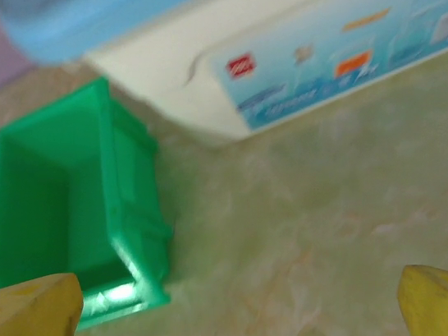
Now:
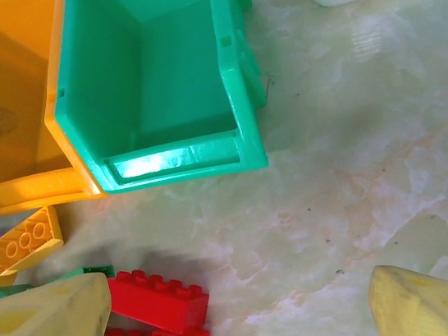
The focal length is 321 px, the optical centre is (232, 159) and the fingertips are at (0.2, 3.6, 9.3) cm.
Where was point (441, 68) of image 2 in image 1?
[304, 194]
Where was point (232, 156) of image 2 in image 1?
[137, 297]
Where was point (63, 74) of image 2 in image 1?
out of view
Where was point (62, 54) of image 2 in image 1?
out of view
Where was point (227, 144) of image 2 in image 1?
[130, 288]
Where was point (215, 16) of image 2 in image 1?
[106, 187]
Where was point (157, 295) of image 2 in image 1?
out of view
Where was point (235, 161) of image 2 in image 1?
[140, 301]
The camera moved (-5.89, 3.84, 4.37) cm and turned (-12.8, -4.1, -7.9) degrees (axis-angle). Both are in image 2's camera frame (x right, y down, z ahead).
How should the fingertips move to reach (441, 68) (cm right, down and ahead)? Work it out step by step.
Match in image 1: (304, 194)
Lens distortion: small
Without the rotation = (304, 194) rotated by (12.8, 4.1, 7.9) degrees = (328, 134)
Disparity in x = 328 - 441 = -113 px
Pixels from centre = 328 - 232 = 96 px
Depth = (focal length · move right - pixels from centre · move ahead) / disparity = (321 · (-5.89) - 96 · 4.37) / (-113) = (-1890.69 - 419.52) / (-113) = -2310.21 / (-113) = 20.4 cm
Right of the camera ≈ 13.5 cm
Down from the camera ≈ -5.9 cm
From the fingertips = (right, down, depth) - fingertips = (13.5, -5.9, 20.4) - (0.2, 3.6, 9.3) = (13.3, -9.5, 11.1) cm
Would closing now pinch that exact spot? no
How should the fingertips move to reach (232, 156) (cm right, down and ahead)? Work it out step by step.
Match in image 1: (137, 297)
Lens distortion: small
Without the rotation = (137, 297) rotated by (12.8, 4.1, 7.9) degrees = (155, 205)
Disparity in x = 155 - 232 = -77 px
Pixels from centre = 155 - 232 = -77 px
Depth = (focal length · move right - pixels from centre · move ahead) / disparity = (321 · (-5.89) - (-77) · 4.37) / (-77) = (-1890.69 - (-336.49)) / (-77) = -1554.2 / (-77) = 20.2 cm
Right of the camera = (x - centre x) · depth / focal length = (232 - 232) · 20.2 / 321 = 0.0 cm
Down from the camera = (y - centre y) · depth / focal length = (156 - 159) · 20.2 / 321 = -0.2 cm
From the fingertips = (right, down, depth) - fingertips = (0.0, -0.2, 20.2) - (0.2, 3.6, 9.3) = (-0.2, -3.8, 10.9) cm
Would closing now pinch that exact spot? no
